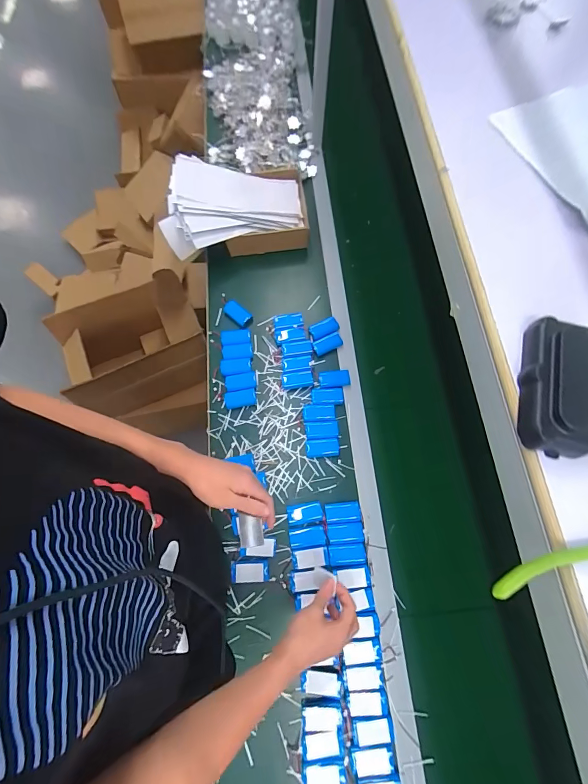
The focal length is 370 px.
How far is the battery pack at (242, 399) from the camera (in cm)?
81.3
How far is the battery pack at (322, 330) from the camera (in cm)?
85.2
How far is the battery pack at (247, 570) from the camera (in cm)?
68.7
